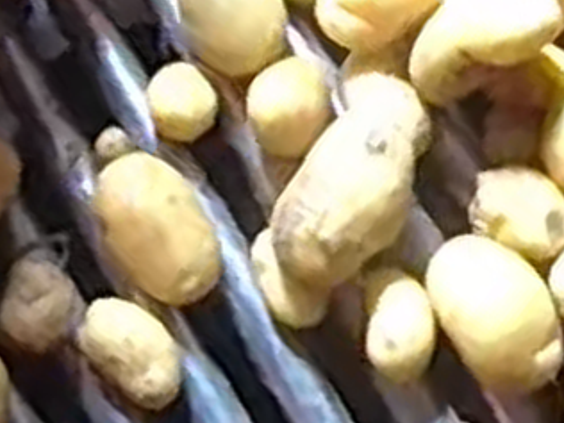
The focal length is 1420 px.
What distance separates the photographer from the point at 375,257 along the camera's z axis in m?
0.491

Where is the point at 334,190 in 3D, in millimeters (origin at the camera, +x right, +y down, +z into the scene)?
(17, -7, 461)

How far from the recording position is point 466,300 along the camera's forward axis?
474 mm

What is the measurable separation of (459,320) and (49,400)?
147mm

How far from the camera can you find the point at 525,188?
48.1 cm

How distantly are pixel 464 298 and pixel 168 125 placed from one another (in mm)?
119

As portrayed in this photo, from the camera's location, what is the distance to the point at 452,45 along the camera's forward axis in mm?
465

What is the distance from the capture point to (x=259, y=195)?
0.504 m

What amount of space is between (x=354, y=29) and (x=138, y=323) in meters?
0.125

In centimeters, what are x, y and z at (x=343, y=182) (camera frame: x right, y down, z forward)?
(2.0, -0.9, 46.1)

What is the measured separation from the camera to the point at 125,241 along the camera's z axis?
478 millimetres

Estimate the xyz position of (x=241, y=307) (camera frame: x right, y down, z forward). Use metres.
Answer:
(-0.014, 0.034, 0.503)

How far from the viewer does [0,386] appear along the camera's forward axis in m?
0.469

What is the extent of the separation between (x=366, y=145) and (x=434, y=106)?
0.138ft

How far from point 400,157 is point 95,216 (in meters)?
0.106

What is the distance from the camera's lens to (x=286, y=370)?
0.496 metres

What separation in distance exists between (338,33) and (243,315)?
0.342 ft

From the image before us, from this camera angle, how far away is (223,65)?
0.497 m
